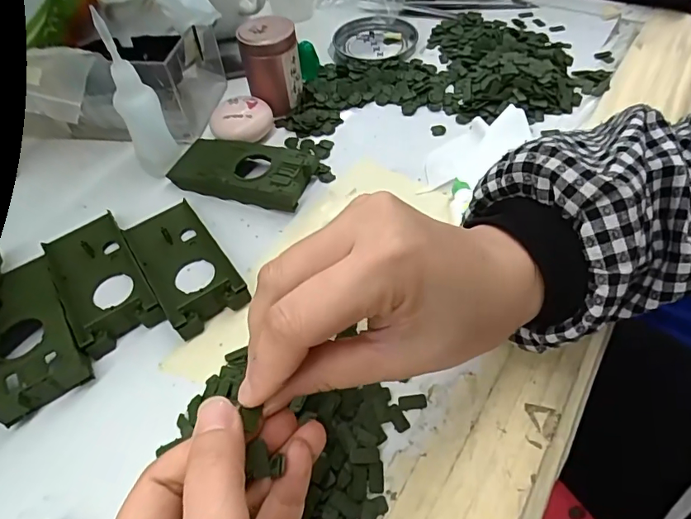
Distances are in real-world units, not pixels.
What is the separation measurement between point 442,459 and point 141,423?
15.5cm

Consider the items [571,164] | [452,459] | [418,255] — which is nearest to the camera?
[418,255]

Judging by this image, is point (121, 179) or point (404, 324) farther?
point (121, 179)

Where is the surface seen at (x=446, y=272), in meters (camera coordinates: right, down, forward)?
(0.035, 0.004, 0.167)

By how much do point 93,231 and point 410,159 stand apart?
0.228 m

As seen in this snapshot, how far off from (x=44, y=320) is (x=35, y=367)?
0.031m

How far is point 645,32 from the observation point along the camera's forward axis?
0.433 meters

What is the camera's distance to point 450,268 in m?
0.168

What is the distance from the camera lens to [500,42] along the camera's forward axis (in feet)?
1.393

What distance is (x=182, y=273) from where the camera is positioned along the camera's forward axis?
1.010 ft

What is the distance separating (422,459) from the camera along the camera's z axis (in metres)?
0.227

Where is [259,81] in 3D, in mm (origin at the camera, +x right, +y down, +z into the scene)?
(-68, -141, 378)

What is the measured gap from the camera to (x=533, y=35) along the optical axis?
44.1cm

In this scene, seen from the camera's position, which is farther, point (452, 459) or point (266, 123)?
point (266, 123)

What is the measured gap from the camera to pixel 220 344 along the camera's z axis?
272 millimetres

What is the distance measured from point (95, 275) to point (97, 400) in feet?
0.286

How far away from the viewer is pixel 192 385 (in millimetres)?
258

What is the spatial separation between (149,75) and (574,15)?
401mm

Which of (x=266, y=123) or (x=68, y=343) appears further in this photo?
(x=266, y=123)

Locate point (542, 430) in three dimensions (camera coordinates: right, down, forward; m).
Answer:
(0.095, 0.082, 0.230)

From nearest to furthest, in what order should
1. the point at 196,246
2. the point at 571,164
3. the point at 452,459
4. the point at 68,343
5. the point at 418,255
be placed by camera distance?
the point at 418,255 → the point at 571,164 → the point at 452,459 → the point at 68,343 → the point at 196,246

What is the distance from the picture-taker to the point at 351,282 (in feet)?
0.503
